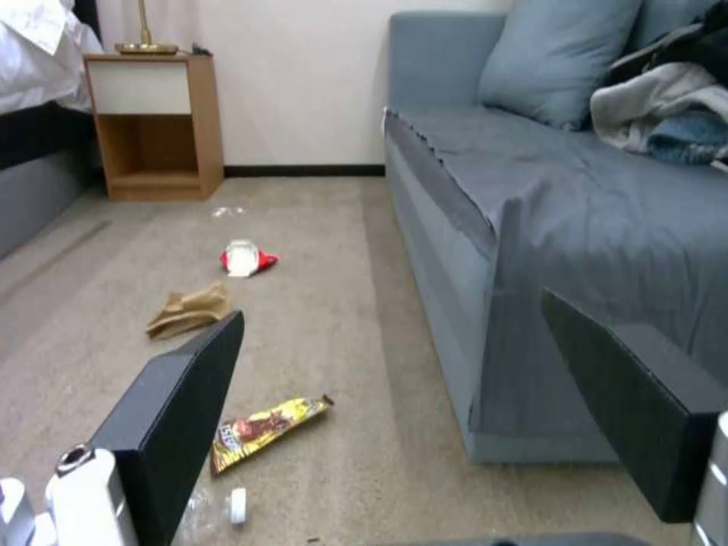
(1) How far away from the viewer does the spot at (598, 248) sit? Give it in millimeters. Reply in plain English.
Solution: The camera is separated from the spot at (598, 248) by 417 millimeters.
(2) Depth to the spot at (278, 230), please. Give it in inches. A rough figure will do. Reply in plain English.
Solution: The camera is separated from the spot at (278, 230) by 53 inches.
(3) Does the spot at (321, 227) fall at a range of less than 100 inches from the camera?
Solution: yes
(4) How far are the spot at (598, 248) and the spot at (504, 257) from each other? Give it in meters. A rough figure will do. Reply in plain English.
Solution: The distance from the spot at (598, 248) to the spot at (504, 257) is 0.11 meters.
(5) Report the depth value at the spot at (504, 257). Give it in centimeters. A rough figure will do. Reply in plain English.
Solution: The z-distance from the camera to the spot at (504, 257) is 42 centimeters.
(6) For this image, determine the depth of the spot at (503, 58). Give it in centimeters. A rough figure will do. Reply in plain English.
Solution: The spot at (503, 58) appears at a camera distance of 138 centimeters.
